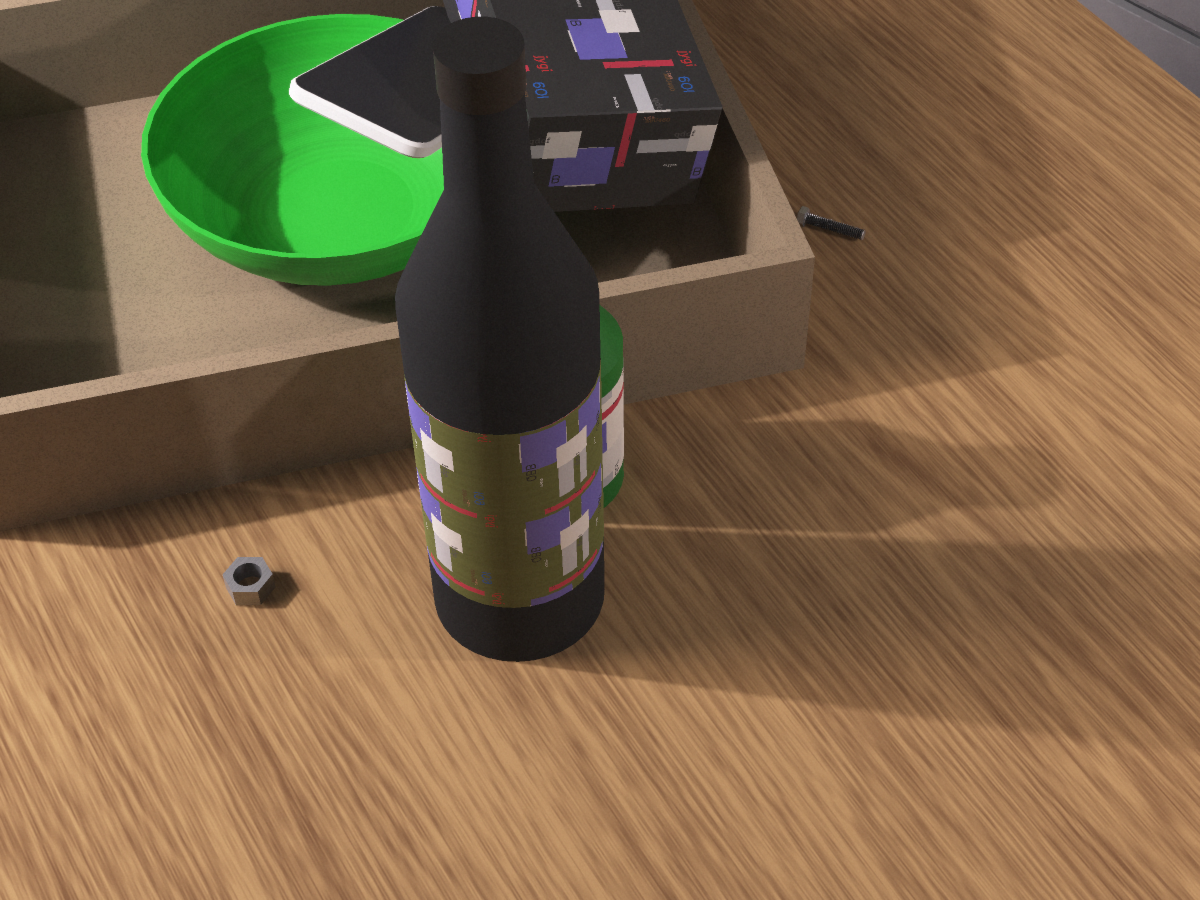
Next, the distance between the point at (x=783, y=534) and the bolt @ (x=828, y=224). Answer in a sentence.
The distance is about 202 mm.
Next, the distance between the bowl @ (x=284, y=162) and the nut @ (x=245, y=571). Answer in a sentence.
The distance is about 270 mm.
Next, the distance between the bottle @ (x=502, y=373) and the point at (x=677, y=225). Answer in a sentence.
The distance is about 333 mm.
